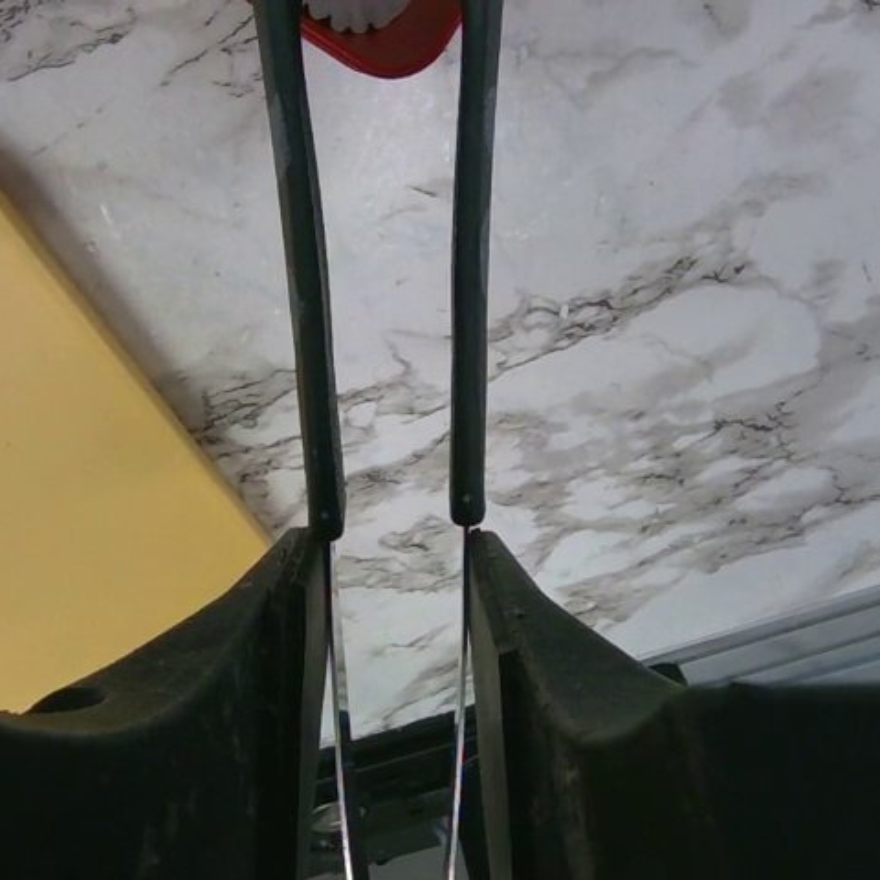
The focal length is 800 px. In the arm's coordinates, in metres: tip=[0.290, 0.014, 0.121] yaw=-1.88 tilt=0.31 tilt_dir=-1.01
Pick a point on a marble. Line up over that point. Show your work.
Marble: pixel (824, 184)
Where the gripper would land: (334, 294)
Gap right in the picture ≈ 0.154 m
Gap up in the picture ≈ 0.020 m
Picture right, in the arm's axes = (cos(yaw), sin(yaw)) = (cos(-1.88), sin(-1.88)) = (-0.304, -0.953)
Picture up, in the arm's axes = (-sin(yaw), cos(yaw)) = (0.953, -0.304)
Move = gap right * picture right + gap up * picture up = 0.154 * (-0.304, -0.953) + 0.020 * (0.953, -0.304) = (-0.028, -0.153) m
New position = tip + move = (0.290, 0.014) + (-0.028, -0.153) = (0.262, -0.139) m
Distance to move = sqrt((-0.028)^2 + (-0.153)^2) = 0.156 m
Lined up before the move (within 0.02 m)? 0.156 >= 0.02, so no
